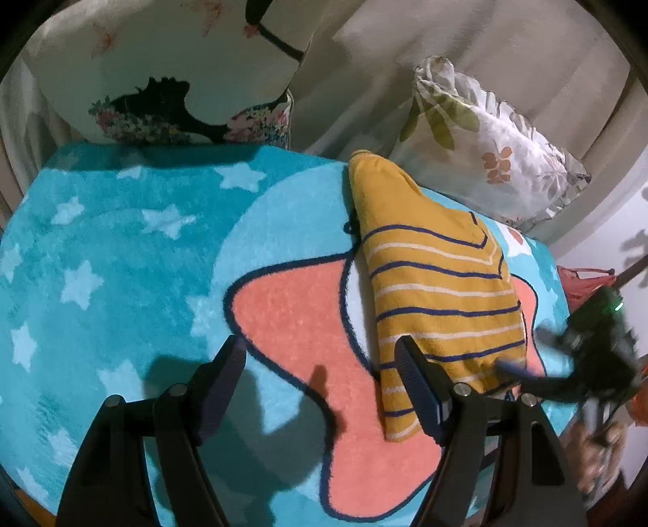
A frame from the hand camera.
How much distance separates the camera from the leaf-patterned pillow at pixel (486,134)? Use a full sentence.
The z-distance from the camera to the leaf-patterned pillow at pixel (486,134) is 24.7 cm.
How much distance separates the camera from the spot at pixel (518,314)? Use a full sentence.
The z-distance from the camera to the spot at pixel (518,314) is 22.9 cm.
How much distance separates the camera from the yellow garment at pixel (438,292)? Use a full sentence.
The z-distance from the camera to the yellow garment at pixel (438,292) is 19.9 cm.
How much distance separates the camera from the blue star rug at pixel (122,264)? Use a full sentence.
The z-distance from the camera to the blue star rug at pixel (122,264) is 17.6 cm.
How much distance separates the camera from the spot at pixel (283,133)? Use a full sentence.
The z-distance from the camera to the spot at pixel (283,133) is 30.0 cm.
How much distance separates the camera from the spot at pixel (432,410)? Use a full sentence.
The z-distance from the camera to the spot at pixel (432,410) is 6.8 cm.
